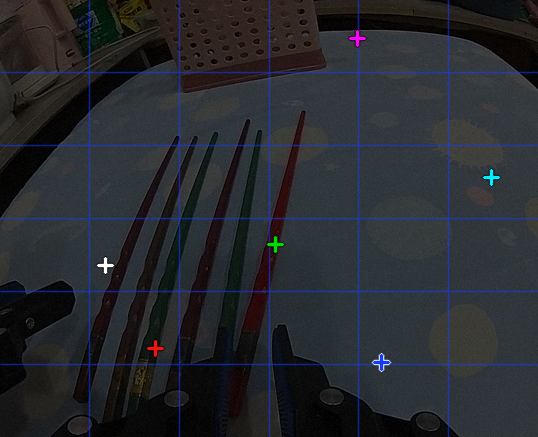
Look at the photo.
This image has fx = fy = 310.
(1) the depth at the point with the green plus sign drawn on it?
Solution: It's about 6.8 in away.
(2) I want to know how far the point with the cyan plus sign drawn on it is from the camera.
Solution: About 7.0 in.
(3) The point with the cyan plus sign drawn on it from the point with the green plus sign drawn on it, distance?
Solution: roughly 6.1 in
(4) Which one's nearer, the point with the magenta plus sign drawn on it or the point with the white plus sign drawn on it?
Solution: Pretty sure it's the point with the white plus sign drawn on it.
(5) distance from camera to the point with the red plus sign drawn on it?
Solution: The depth is 5.6 in.
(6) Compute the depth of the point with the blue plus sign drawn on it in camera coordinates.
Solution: I'd estimate 4.6 in.
